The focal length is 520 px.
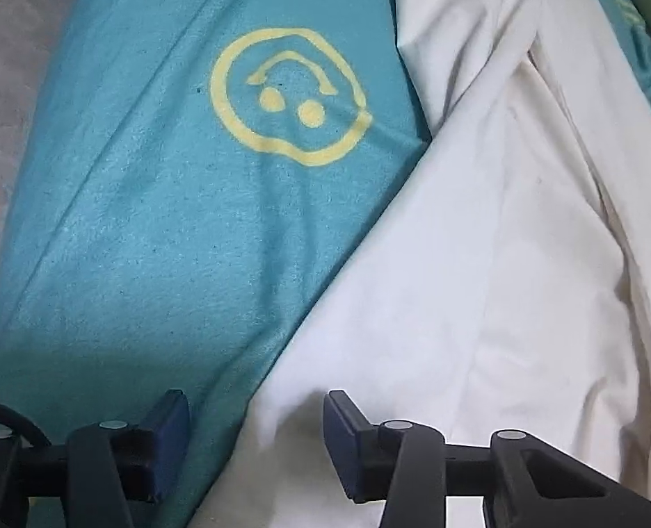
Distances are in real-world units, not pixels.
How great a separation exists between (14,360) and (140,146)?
0.093 m

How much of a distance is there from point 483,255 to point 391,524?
0.530 ft

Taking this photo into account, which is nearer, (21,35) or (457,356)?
(457,356)

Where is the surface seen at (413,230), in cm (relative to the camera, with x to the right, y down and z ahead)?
(3.4, -1.3, 19.9)

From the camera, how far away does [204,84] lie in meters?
0.203

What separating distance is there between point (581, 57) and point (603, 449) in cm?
27.8

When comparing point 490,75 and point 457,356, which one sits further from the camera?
point 490,75

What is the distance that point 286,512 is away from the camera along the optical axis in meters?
0.165

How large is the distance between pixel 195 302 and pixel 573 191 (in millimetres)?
213

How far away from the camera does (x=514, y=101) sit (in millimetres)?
286

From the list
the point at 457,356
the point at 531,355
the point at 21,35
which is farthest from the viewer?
the point at 21,35

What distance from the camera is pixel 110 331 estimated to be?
0.168 m

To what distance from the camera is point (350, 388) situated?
0.181 metres

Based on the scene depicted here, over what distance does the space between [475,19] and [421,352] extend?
19.5 cm

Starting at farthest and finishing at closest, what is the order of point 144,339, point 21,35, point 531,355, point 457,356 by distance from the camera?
point 21,35 → point 531,355 → point 457,356 → point 144,339

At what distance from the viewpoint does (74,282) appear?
0.167 metres

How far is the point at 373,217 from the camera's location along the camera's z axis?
219mm

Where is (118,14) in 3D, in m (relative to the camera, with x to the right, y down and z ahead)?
(-0.096, -0.122, 0.214)

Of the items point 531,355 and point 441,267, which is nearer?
point 441,267

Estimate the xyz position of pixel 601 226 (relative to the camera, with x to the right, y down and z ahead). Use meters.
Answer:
(0.159, -0.022, 0.267)

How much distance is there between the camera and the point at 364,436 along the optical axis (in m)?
0.110

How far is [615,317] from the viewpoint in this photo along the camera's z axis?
0.854ft

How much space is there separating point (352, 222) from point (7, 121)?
0.534m
